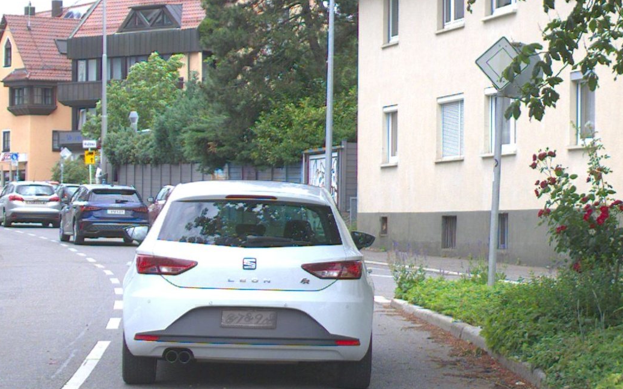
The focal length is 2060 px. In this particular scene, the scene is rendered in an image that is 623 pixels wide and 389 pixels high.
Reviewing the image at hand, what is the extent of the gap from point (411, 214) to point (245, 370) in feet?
115

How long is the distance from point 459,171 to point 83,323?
84.1ft

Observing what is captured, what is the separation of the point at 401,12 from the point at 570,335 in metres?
34.1

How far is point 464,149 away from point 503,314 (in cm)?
2566

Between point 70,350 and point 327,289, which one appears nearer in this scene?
point 327,289

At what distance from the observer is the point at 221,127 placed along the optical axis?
61639 mm

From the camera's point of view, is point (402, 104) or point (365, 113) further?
point (365, 113)

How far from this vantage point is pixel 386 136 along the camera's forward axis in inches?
1983

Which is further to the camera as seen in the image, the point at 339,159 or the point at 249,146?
the point at 249,146

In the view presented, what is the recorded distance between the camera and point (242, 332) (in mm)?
13254

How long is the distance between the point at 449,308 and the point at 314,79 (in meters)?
37.5

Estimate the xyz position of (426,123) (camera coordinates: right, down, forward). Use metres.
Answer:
(2.65, -1.62, 47.45)

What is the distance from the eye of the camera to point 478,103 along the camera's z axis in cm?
4457

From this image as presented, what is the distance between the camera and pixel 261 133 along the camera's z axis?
5990cm

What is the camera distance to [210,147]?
61372mm

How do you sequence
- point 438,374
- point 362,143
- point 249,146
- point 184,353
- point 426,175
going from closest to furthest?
point 184,353
point 438,374
point 426,175
point 362,143
point 249,146

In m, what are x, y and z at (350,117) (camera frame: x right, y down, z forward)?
(1.10, -2.11, 56.98)

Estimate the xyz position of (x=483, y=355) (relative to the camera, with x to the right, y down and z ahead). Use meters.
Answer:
(1.44, 1.34, 17.21)

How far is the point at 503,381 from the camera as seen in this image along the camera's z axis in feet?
49.6

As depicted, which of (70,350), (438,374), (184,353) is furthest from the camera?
(70,350)

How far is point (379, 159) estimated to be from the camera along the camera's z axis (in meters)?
51.1

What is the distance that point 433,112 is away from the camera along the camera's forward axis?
47.1m

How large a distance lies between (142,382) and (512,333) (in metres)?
4.13
